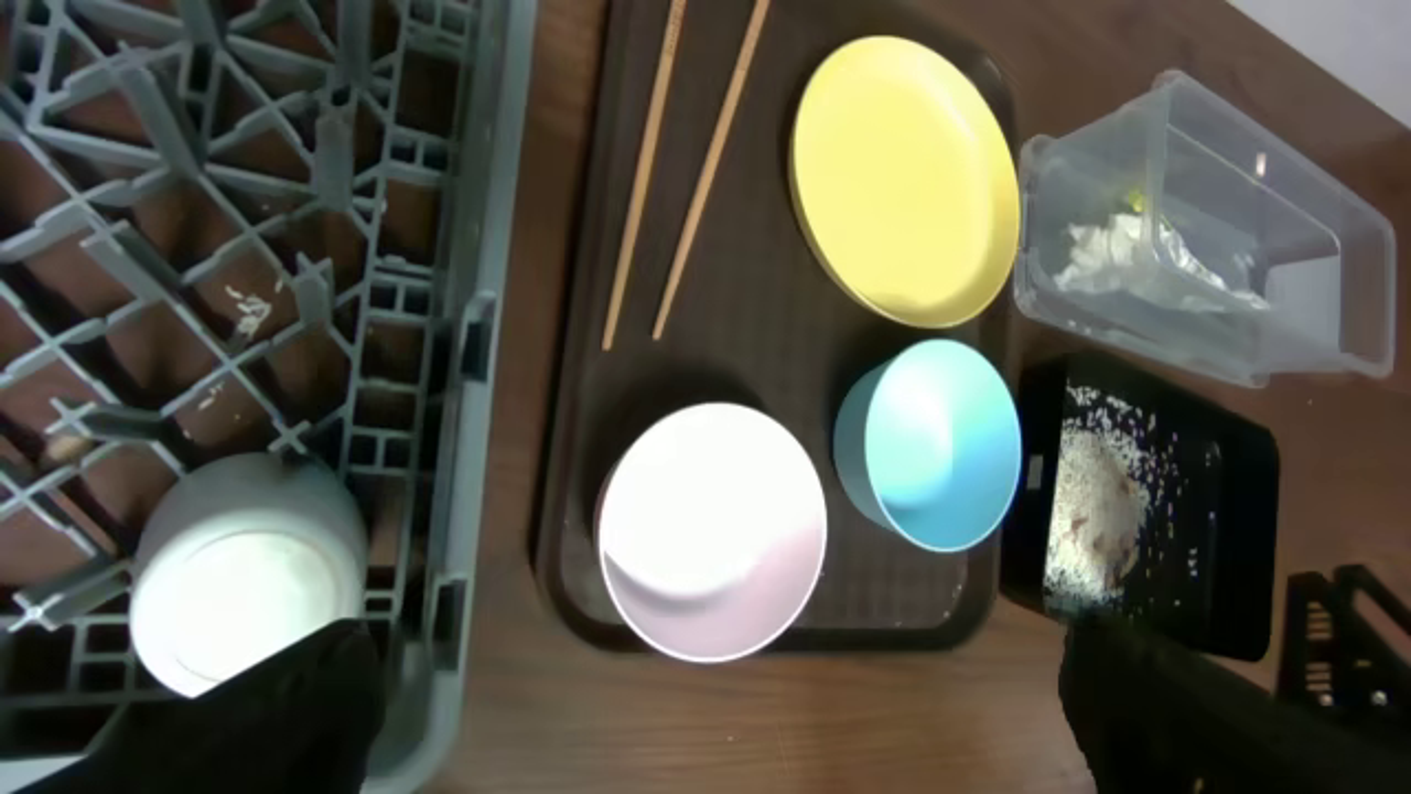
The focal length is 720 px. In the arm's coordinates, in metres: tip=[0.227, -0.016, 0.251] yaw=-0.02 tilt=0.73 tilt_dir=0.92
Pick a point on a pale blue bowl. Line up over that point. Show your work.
Pale blue bowl: at (929, 453)
Going straight down, the gripper lands at: (477, 544)
Error right in the image ≈ 0.291 m
Error up in the image ≈ 0.039 m
Image right, in the arm's axes = (cos(yaw), sin(yaw)) = (cos(-0.02), sin(-0.02)) = (1.000, -0.020)
Image up, in the arm's axes = (-sin(yaw), cos(yaw)) = (0.020, 1.000)
Move = error right * image right + error up * image up = 0.291 * (1.000, -0.020) + 0.039 * (0.020, 1.000) = (0.292, 0.033) m
Target = tip + move = (0.227, -0.016) + (0.292, 0.033) = (0.519, 0.017) m
Distance to move = sqrt(0.292^2 + 0.033^2) = 0.294 m
Lined up before moving (within 0.02 m)? 0.294 >= 0.02, so no
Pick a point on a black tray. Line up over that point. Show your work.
Black tray: at (772, 342)
Going straight down, the gripper lands at: (477, 544)
Error right in the image ≈ 0.176 m
Error up in the image ≈ 0.100 m
Image right, in the arm's axes = (cos(yaw), sin(yaw)) = (cos(-0.02), sin(-0.02)) = (1.000, -0.020)
Image up, in the arm's axes = (-sin(yaw), cos(yaw)) = (0.020, 1.000)
Move = error right * image right + error up * image up = 0.176 * (1.000, -0.020) + 0.100 * (0.020, 1.000) = (0.178, 0.096) m
Target = tip + move = (0.227, -0.016) + (0.178, 0.096) = (0.405, 0.080) m
Distance to move = sqrt(0.178^2 + 0.096^2) = 0.202 m
Lined up before moving (within 0.02 m)? 0.202 >= 0.02, so no
